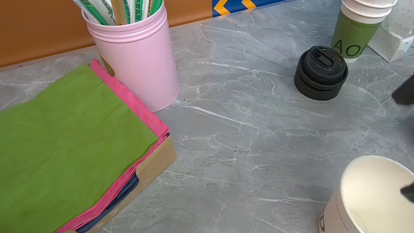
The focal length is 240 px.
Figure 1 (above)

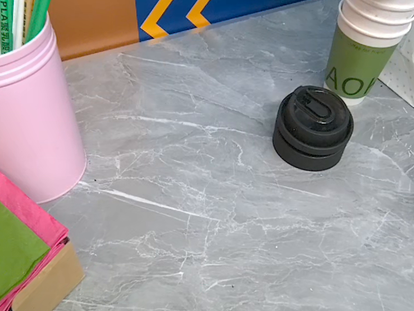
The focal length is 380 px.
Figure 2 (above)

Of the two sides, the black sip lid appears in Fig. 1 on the right.
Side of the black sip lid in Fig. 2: right.
